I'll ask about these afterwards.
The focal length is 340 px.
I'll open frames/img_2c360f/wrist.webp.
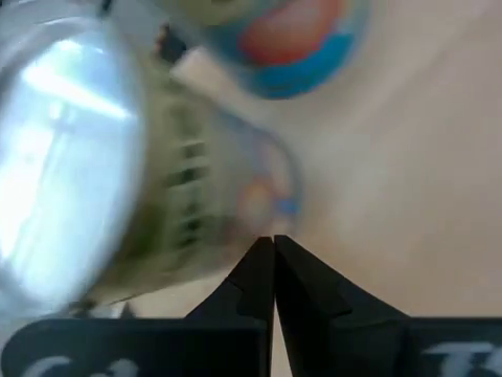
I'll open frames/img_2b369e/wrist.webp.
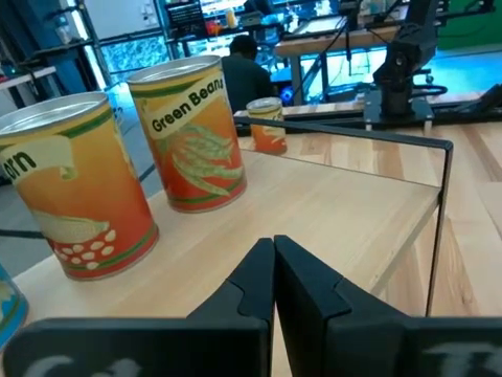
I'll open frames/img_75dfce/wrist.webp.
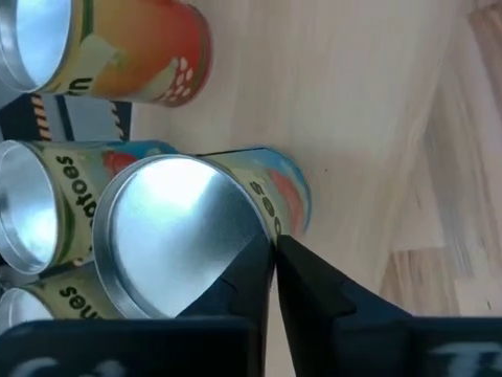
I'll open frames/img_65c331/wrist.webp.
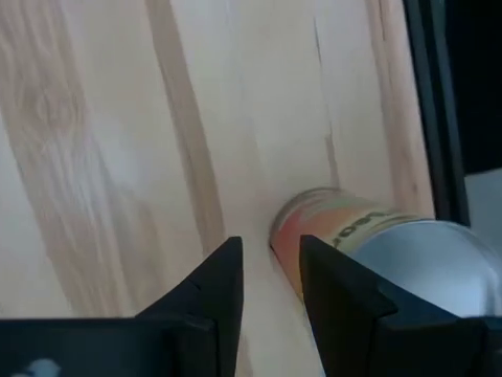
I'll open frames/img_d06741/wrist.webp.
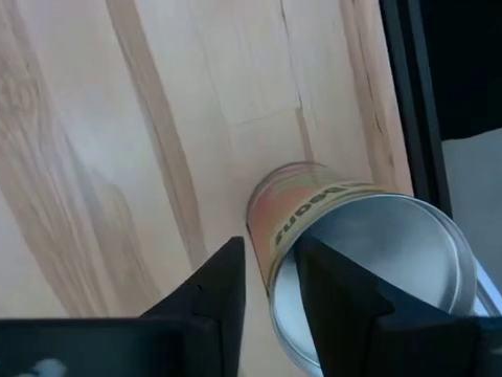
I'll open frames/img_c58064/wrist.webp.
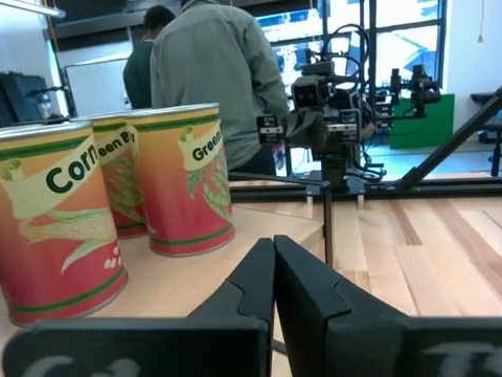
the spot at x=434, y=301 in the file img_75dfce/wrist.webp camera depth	31.1 centimeters.
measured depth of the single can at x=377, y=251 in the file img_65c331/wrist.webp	11.2 centimeters.
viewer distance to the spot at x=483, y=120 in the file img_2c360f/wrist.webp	12.2 centimeters.
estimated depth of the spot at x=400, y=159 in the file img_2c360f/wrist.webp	13.2 centimeters.
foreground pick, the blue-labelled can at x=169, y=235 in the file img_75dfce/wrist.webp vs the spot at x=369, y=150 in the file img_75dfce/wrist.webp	The blue-labelled can at x=169, y=235 in the file img_75dfce/wrist.webp.
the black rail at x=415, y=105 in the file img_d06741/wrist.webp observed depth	20.4 centimeters.
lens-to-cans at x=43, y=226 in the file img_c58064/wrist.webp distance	16.4 centimeters.
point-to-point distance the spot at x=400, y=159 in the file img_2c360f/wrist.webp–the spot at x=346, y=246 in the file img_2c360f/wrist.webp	4.0 centimeters.
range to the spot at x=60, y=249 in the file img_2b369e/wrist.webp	19.5 centimeters.
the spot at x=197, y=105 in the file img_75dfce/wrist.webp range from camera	22.5 centimeters.
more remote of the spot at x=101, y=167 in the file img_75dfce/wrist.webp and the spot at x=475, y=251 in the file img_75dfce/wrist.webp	The spot at x=475, y=251 in the file img_75dfce/wrist.webp.
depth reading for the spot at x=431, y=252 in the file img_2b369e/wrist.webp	38.2 centimeters.
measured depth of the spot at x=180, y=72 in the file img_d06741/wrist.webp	18.8 centimeters.
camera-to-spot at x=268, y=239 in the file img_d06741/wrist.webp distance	11.7 centimeters.
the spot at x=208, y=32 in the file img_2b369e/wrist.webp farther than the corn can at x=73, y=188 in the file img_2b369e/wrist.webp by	390.3 centimeters.
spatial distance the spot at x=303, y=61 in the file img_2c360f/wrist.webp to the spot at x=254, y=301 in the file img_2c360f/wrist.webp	9.2 centimeters.
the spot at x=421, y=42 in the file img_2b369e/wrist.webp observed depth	58.7 centimeters.
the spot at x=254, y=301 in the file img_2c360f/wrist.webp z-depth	6.4 centimeters.
